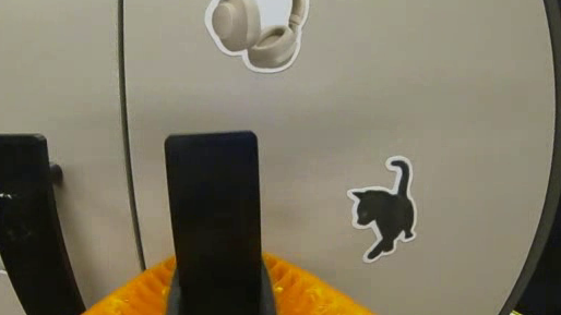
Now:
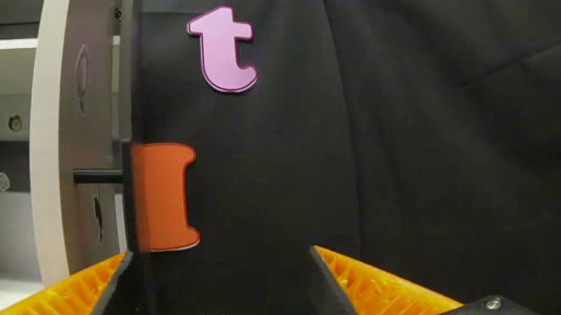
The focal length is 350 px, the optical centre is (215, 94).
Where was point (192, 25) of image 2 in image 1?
out of view
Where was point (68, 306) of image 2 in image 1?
on the gripper
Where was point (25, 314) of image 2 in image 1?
on the gripper
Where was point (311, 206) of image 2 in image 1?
hidden
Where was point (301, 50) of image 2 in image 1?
out of view
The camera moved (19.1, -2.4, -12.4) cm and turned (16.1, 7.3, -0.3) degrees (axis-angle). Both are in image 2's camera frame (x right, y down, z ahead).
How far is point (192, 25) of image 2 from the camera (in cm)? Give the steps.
Same point in image 1: out of view, so can't triangulate
Depth by eye: about 69.9 cm
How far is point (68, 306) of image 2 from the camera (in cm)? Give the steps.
Same point in image 1: it moves with the camera, so can't triangulate
Depth by eye: about 8.7 cm
